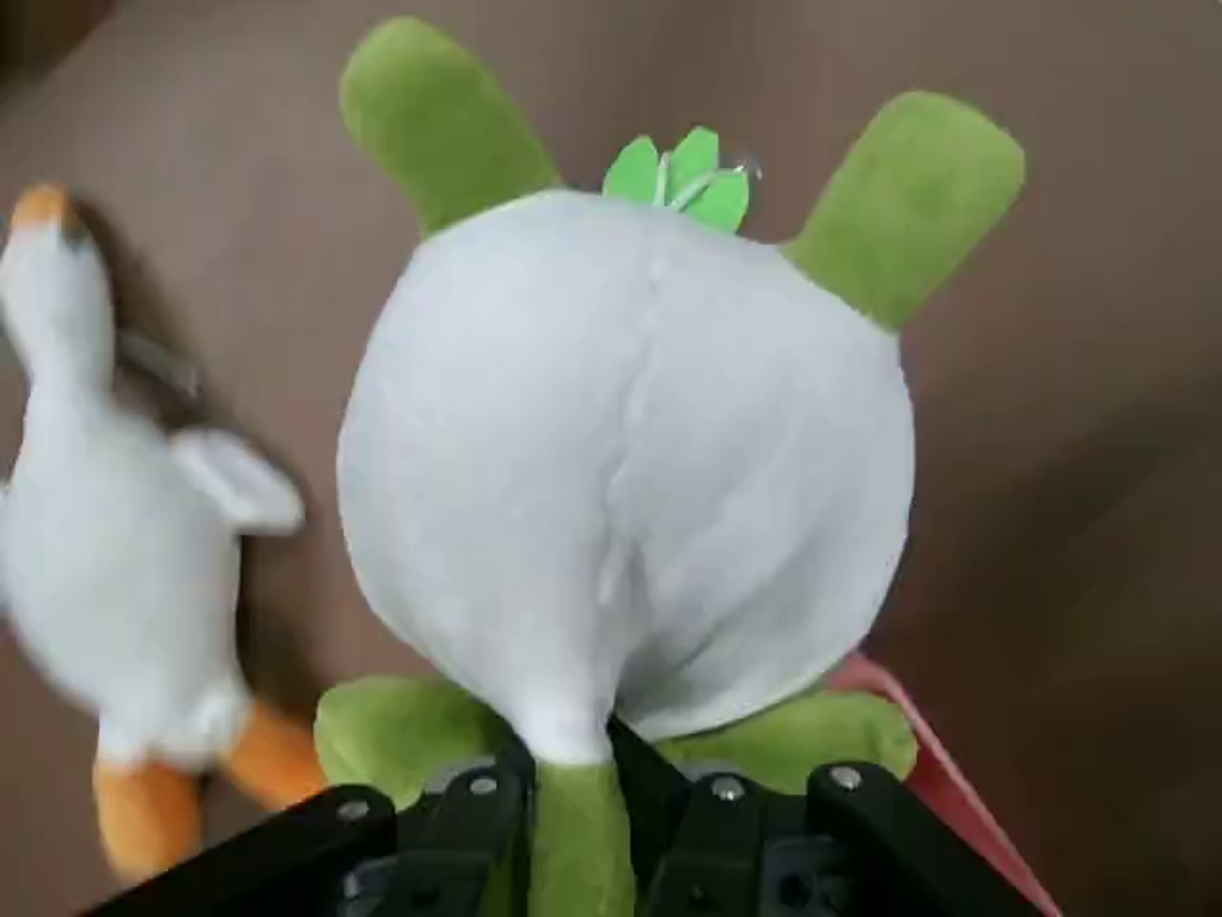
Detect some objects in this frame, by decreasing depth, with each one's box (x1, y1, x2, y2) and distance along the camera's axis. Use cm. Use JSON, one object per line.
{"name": "white duck plush toy", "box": [0, 185, 321, 881], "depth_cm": 35.3}
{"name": "pink fabric item", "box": [827, 653, 1062, 917], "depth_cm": 31.7}

